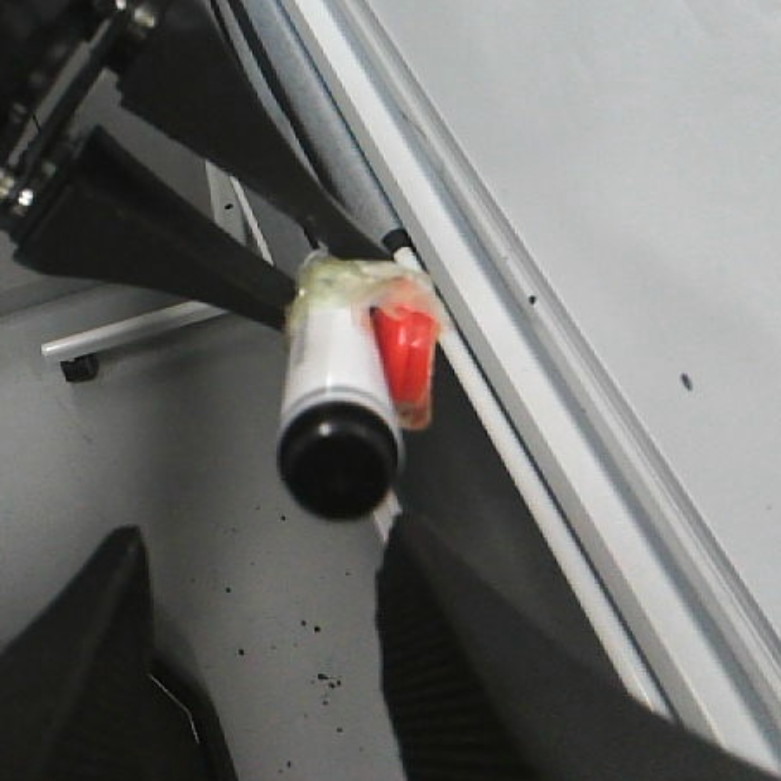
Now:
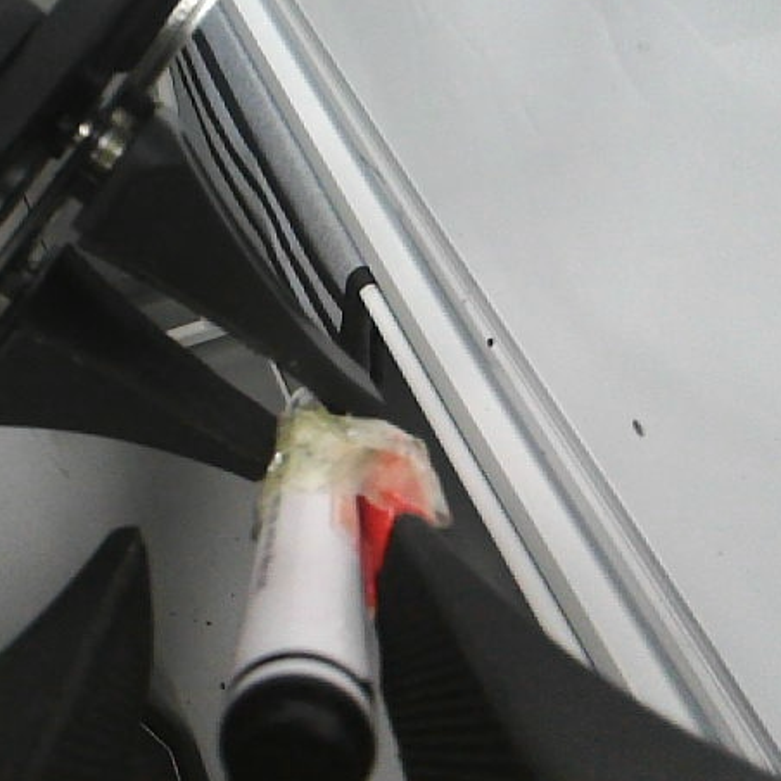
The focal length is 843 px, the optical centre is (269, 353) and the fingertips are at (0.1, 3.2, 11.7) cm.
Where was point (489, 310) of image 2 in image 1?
[533, 268]
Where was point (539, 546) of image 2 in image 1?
[573, 504]
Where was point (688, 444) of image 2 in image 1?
[740, 398]
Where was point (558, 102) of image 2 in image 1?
[616, 45]
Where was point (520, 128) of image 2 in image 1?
[574, 75]
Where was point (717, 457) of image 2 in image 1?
[772, 409]
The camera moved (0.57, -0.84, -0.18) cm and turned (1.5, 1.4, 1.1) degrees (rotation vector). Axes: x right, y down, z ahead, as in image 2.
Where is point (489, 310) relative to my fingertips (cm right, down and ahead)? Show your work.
Match in image 1: (533, 268)
Lens distortion: small
Without the rotation = (533, 268) rotated by (-1.5, -1.4, -1.1) degrees = (509, 286)
Disparity in y = 286 - 310 = -24 px
Pixels from centre = 286 - 353 = -67 px
Depth = (focal length * move down - pixels from centre * move ahead) / disparity = (843 * (-0.84) - (-67) * (-0.18)) / (-24) = (-708.12 - 12.06) / (-24) = -720.18 / (-24) = 30.0 cm
Right of the camera = (x - centre x) * depth / focal length = (489 - 269) * 30.0 / 843 = 7.8 cm
Down from the camera = (y - centre y) * depth / focal length = (310 - 353) * 30.0 / 843 = -1.5 cm
Offset = (right, down, depth) - fingertips = (7.8, -1.5, 30.0) - (0.1, 3.2, 11.7) = (7.7, -4.7, 18.3) cm
Is that point where the fingertips would close? no
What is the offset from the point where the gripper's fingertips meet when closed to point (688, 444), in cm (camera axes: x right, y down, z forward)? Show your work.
Match in image 1: (740, 398)
Lens distortion: small
Without the rotation = (740, 398) rotated by (-1.5, -1.4, -1.1) degrees = (715, 411)
Disparity in y = 411 - 444 = -33 px
Pixels from centre = 411 - 353 = 58 px
Depth = (focal length * move down - pixels from centre * move ahead) / disparity = (843 * (-0.84) - 58 * (-0.18)) / (-33) = (-708.12 - (-10.44)) / (-33) = -697.68 / (-33) = 21.1 cm
Right of the camera = (x - centre x) * depth / focal length = (688 - 269) * 21.1 / 843 = 10.5 cm
Down from the camera = (y - centre y) * depth / focal length = (444 - 353) * 21.1 / 843 = 2.3 cm
Offset = (right, down, depth) - fingertips = (10.5, 2.3, 21.1) - (0.1, 3.2, 11.7) = (10.4, -0.9, 9.4) cm
Is that point where the fingertips would close? no
